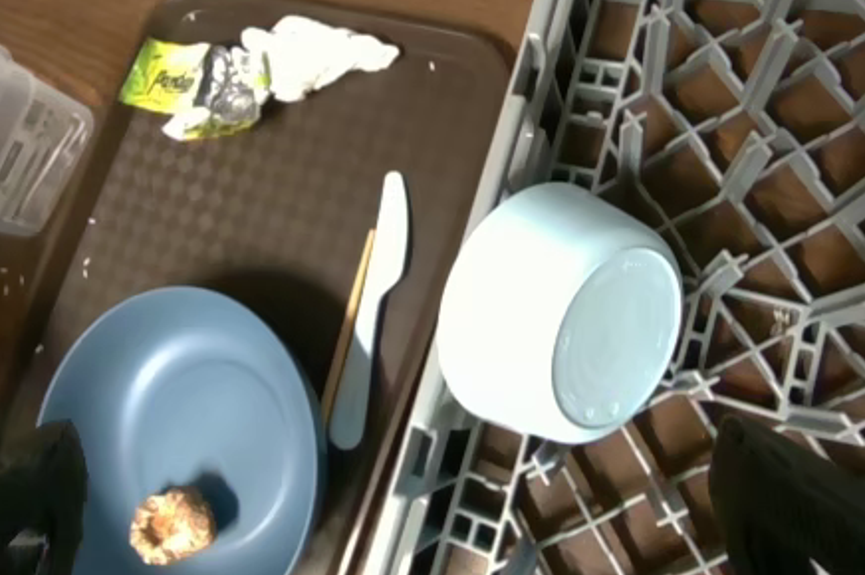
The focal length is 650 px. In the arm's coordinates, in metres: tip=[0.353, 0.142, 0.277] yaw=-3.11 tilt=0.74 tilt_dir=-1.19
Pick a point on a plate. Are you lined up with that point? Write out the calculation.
Plate: pixel (181, 391)
Spot straight below the gripper: (539, 430)
Gap right in the image: about -0.242 m
Gap up in the image: about 0.018 m
Image right, in the arm's axes = (cos(yaw), sin(yaw)) = (cos(-3.11), sin(-3.11)) = (-1.000, -0.032)
Image up, in the arm's axes = (-sin(yaw), cos(yaw)) = (0.032, -1.000)
Move = gap right * image right + gap up * image up = -0.242 * (-1.000, -0.032) + 0.018 * (0.032, -1.000) = (0.243, -0.010) m
New position = tip + move = (0.353, 0.142) + (0.243, -0.010) = (0.596, 0.132) m
Length of the move = sqrt(0.243^2 + (-0.010)^2) = 0.243 m
Lined up (within 0.02 m)? 0.243 >= 0.02, so no
